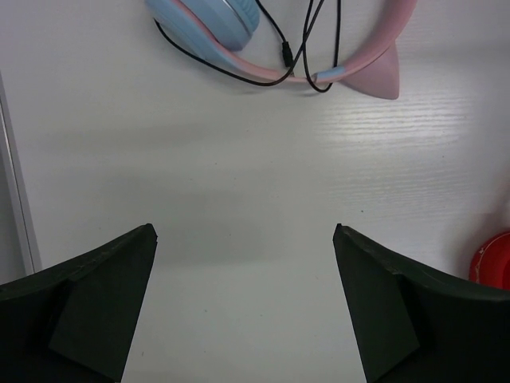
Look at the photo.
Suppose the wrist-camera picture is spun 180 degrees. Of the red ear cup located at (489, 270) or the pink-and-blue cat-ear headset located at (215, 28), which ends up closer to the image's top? the red ear cup
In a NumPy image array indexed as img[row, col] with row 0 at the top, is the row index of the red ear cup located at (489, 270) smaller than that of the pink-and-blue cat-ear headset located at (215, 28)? no
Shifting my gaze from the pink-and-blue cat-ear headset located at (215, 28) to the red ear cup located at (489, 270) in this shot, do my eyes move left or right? right
